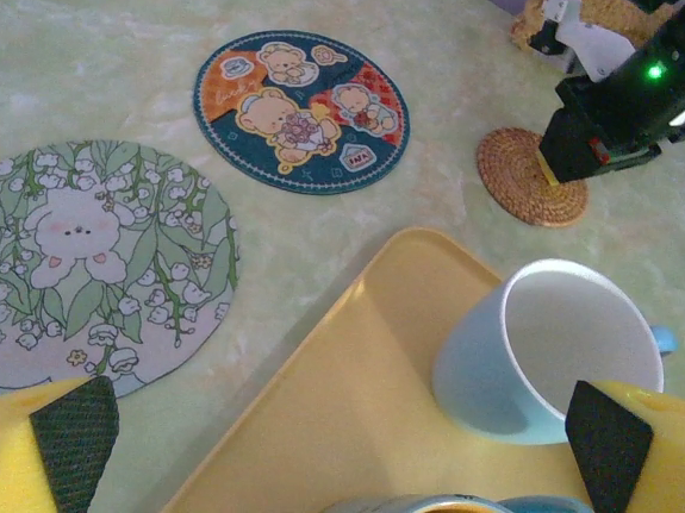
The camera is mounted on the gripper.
(1) Would nudging the camera leftward bring the cup closer to the middle of the view?
Solution: no
(2) Measured horizontally, which side edge of the photo is a shorter distance from the cork coaster @ x=514, y=176: right or left?
Solution: right
(3) Suppose a toy car drives from the cork coaster @ x=514, y=176 straight to the photo's right side. Does it have to cross the middle of the photo?
Solution: no
